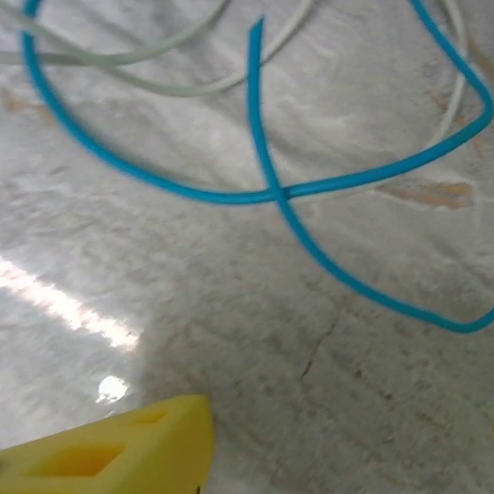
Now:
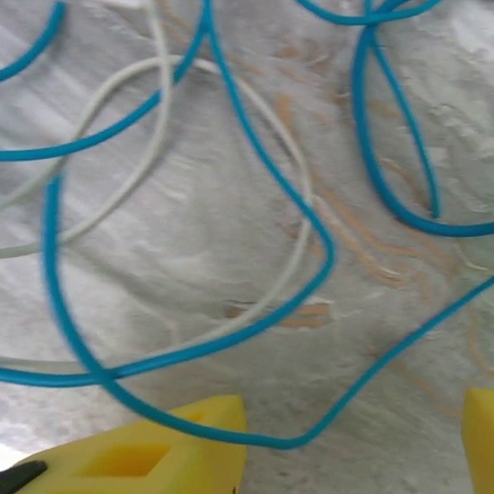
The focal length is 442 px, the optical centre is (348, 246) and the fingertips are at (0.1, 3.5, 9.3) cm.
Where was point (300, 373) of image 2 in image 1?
[434, 254]
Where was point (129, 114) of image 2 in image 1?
out of view
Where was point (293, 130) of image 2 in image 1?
out of view
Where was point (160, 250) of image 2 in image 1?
[306, 109]
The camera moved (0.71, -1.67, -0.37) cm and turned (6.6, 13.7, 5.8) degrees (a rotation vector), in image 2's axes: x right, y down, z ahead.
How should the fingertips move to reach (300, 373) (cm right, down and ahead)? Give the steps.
Match in image 1: (434, 254)
Lens distortion: small
With the camera's turn undone = (434, 254) rotated by (-6.6, -13.7, -5.8) degrees = (330, 301)
Shift in y = 301 − 373 = -72 px
Pixels from centre = 301 − 246 = 55 px
Depth = (focal length × move down − pixels from centre × move ahead) / shift = (442 × (-1.67) − 55 × (-0.37)) / (-72) = (-738.14 − (-20.35)) / (-72) = -717.79 / (-72) = 10.0 cm
Right of the camera = (x − centre x) × depth / focal length = (300 − 348) × 10.0 / 442 = -1.1 cm
Down from the camera = (y − centre y) × depth / focal length = (373 − 246) × 10.0 / 442 = 2.9 cm
From the fingertips = (right, down, depth) − fingertips = (-1.1, 2.9, 10.0) − (0.1, 3.5, 9.3) = (-1.2, -0.6, 0.7) cm
Between the fingers? maybe
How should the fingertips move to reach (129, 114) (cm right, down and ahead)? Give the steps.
Match in image 1: out of view, so can't triangulate
Estimated depth ≈ 8.5 cm
Right of the camera = (x − centre x) × depth / focal length = (129 − 348) × 8.5 / 442 = -4.2 cm
Down from the camera = (y − centre y) × depth / focal length = (114 − 246) × 8.5 / 442 = -2.5 cm
From the fingertips = (right, down, depth) − fingertips = (-4.2, -2.5, 8.5) − (0.1, 3.5, 9.3) = (-4.3, -6.0, -0.8) cm
Between the fingers? no
